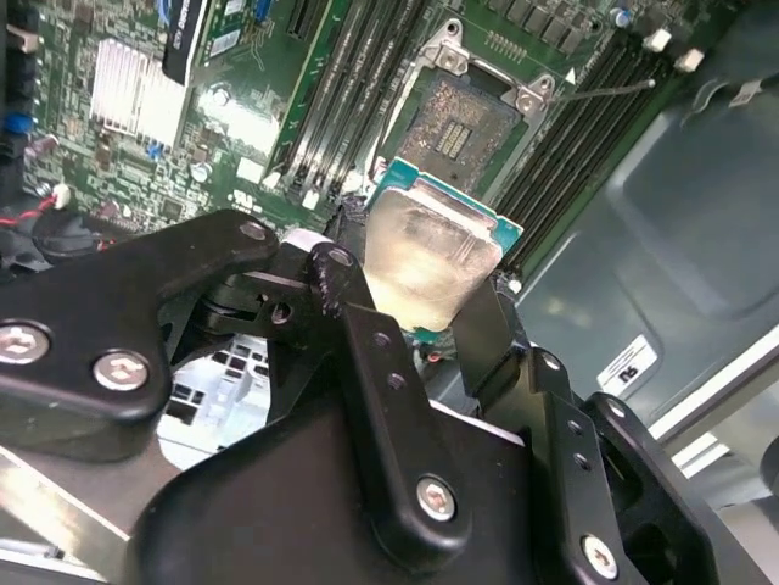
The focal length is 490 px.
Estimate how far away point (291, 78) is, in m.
0.249
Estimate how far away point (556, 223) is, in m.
0.293
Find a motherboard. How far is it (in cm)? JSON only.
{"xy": [179, 110], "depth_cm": 25.2}
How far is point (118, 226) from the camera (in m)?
0.295
